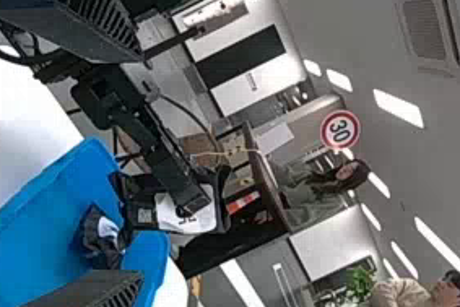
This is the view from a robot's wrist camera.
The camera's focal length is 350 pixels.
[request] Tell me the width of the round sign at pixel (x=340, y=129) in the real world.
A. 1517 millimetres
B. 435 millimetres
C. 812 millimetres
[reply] B
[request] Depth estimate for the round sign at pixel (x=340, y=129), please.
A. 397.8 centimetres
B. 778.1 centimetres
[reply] A
